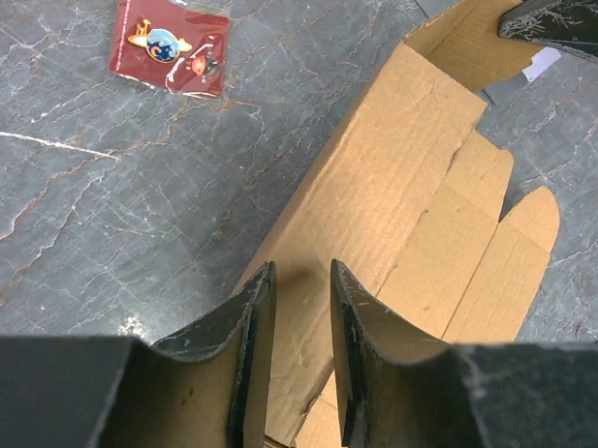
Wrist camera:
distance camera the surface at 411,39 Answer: 176 mm.
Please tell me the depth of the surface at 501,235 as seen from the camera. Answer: 291 mm.
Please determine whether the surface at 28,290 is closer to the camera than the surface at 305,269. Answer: No.
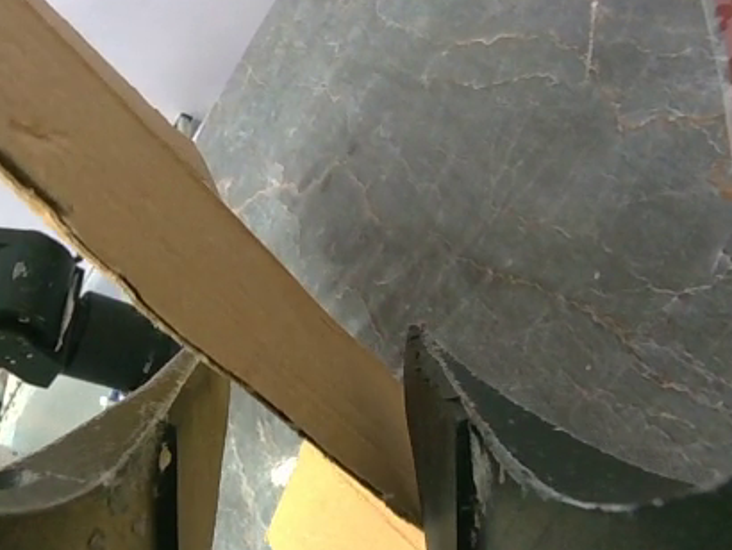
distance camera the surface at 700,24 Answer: 220 mm.
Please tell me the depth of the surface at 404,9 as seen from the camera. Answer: 388 mm.
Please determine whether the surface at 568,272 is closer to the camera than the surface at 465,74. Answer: Yes.
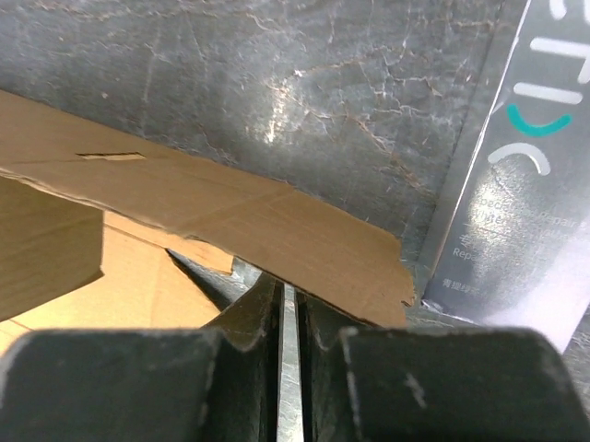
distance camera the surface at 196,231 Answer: 84 mm.
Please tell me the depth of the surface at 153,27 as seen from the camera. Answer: 157 mm.
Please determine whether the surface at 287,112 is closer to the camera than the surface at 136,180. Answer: No.
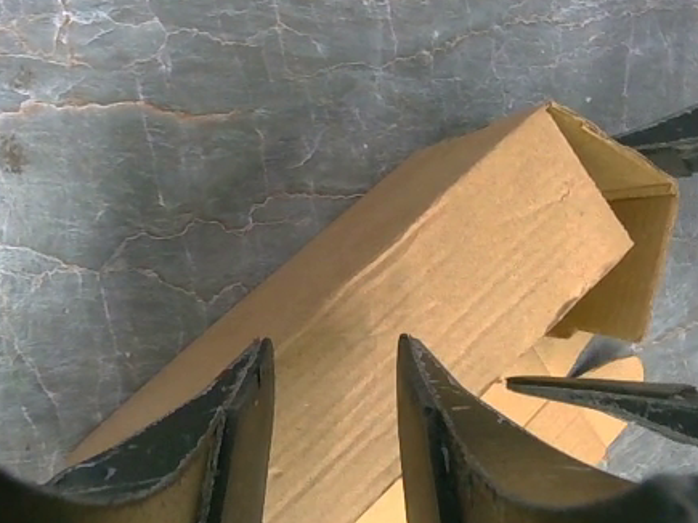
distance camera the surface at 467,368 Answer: 169 mm.
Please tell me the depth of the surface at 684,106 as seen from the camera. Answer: 320 mm.
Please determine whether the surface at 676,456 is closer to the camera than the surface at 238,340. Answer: No.
